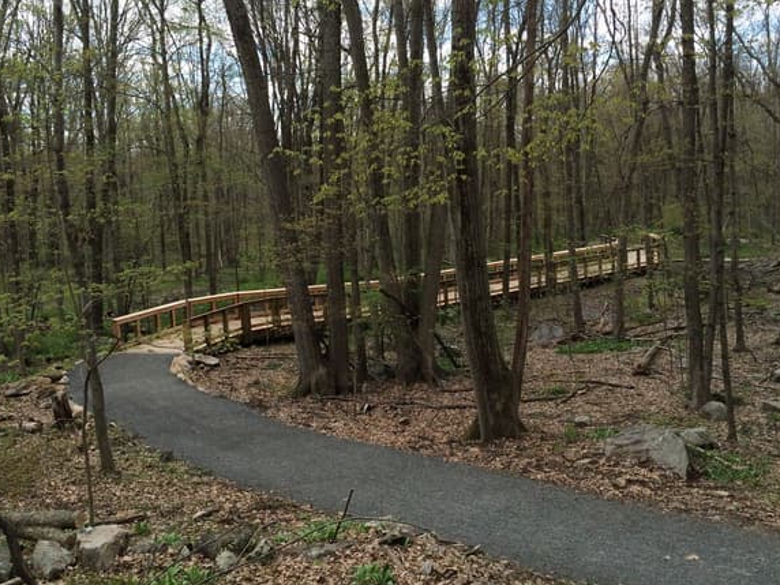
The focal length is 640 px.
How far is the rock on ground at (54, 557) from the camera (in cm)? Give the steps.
Edges: (30, 560), (74, 560)
Real size ~ 32.5 cm
Size in pixels = 74 - 30 = 44 px
Distance from the camera = focal length * real size / size in pixels = 640 * 32.5 / 44 = 472.7 cm
